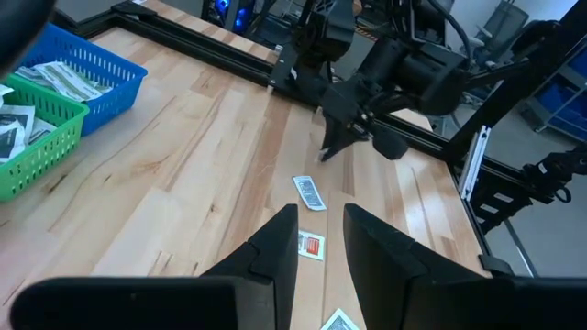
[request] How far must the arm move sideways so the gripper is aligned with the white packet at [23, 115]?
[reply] That's 295 mm left.
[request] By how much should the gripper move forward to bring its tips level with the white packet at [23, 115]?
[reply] Around 209 mm to go.
